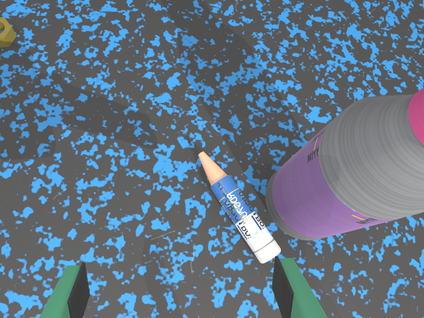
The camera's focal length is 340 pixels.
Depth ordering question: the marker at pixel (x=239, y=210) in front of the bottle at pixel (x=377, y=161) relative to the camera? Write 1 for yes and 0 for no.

0

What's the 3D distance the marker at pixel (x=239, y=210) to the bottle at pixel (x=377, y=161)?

~102 mm

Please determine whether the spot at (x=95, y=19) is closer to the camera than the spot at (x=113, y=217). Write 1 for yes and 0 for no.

0

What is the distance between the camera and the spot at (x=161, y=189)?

~236 mm

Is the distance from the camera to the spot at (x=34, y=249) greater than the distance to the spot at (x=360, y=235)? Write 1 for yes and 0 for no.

0

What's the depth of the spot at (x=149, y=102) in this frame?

~256 mm

